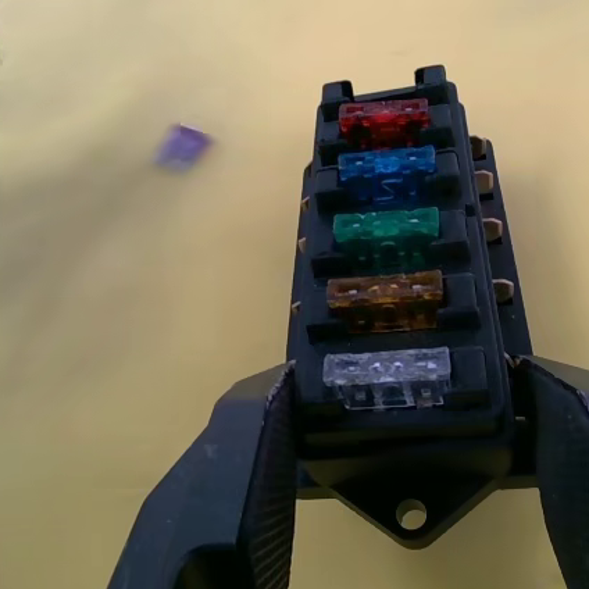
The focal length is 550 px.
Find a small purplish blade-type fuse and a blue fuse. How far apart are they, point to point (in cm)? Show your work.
Small purplish blade-type fuse: at (396, 378), depth ~ 8.8 cm
Blue fuse: at (381, 177), depth ~ 11.3 cm
Gap across the image ~ 4.0 cm
Depth gap = 11.3 - 8.8 = 2.5 cm
Straight-line distance = sqrt(gap across the image**2 + depth gap**2) = sqrt(4.0**2 + 2.5**2) = 4.7 cm
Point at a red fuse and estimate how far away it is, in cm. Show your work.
Pixel: (393, 124)
Edge pixels: (339, 127), (429, 121)
Size in the image = sqrt((429 - 339)**2 + (127 - 121)**2) = 90 px
True size ~ 2.0 cm
Depth = focal length * true size / size in the image = 550 * 2.0 / 90 = 12.2 cm
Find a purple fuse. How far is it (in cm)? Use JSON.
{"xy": [184, 146], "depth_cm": 19.6}
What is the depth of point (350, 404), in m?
0.09
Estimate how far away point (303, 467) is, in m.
0.10
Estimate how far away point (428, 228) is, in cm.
10.4
